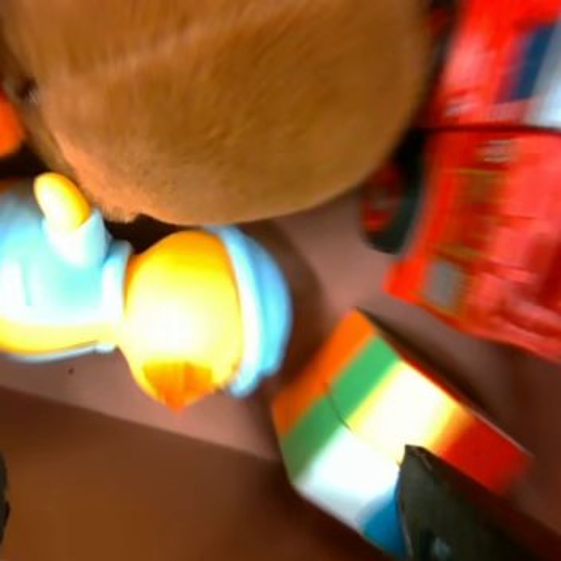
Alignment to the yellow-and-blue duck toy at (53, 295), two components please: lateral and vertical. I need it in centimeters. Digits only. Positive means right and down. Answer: (-4.0, -1.0)
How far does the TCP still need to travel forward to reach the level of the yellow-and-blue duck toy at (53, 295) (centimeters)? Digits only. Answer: 5.2
